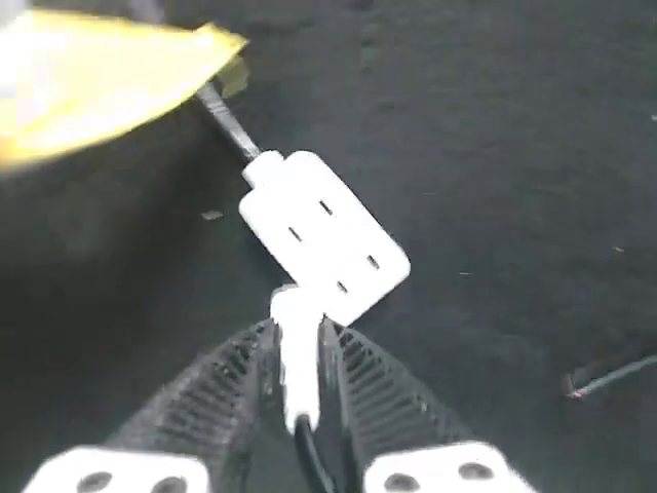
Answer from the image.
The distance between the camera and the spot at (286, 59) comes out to 14.3 cm.
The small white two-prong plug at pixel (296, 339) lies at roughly 11.9 cm from the camera.
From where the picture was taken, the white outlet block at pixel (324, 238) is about 14.1 cm away.
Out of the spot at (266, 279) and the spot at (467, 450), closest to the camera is the spot at (467, 450).
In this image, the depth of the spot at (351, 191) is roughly 14.9 cm.
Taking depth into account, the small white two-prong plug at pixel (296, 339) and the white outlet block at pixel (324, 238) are 3.5 cm apart.
